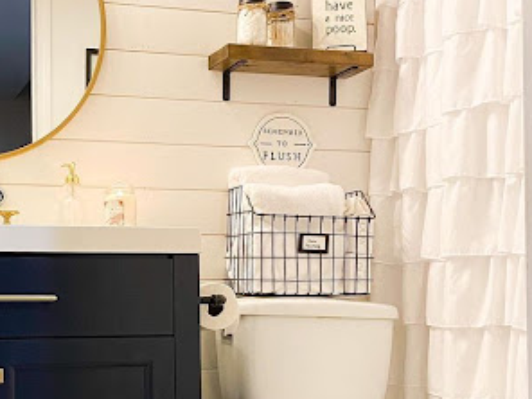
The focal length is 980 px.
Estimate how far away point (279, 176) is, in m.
2.70
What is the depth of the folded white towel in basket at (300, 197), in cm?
257.8
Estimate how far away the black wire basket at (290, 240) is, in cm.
260.2
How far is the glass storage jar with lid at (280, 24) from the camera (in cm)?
270.1
